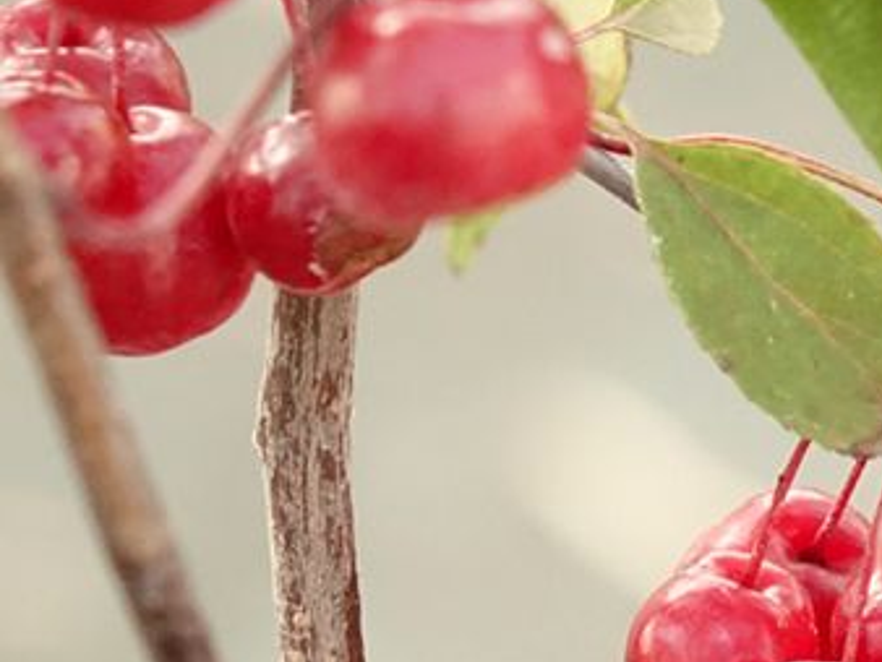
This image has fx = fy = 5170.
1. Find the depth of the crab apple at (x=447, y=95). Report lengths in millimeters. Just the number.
322
